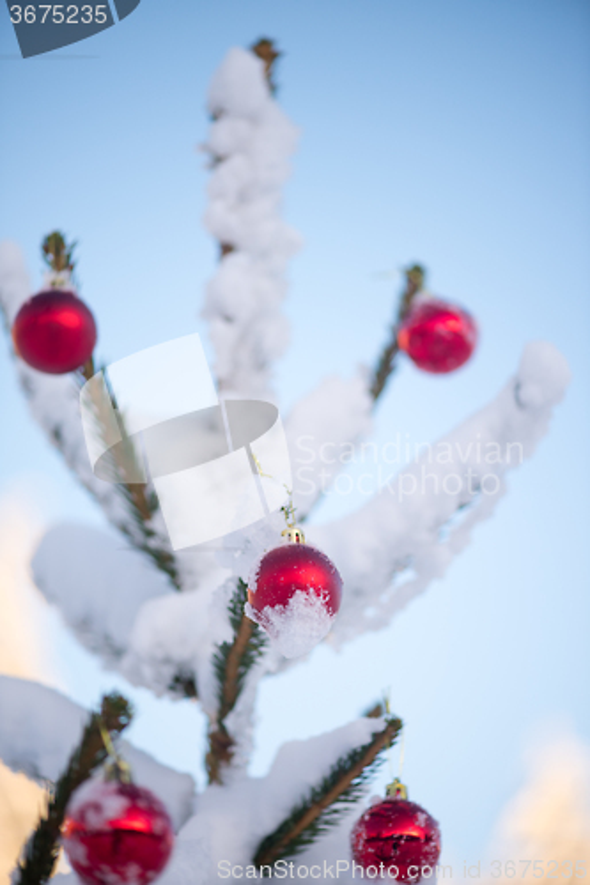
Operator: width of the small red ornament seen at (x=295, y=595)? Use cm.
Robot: 5.6 centimetres.
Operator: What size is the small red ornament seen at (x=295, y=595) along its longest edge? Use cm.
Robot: 7.9 centimetres.
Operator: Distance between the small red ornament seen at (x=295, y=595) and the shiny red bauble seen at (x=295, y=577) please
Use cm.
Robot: 1.1 centimetres.
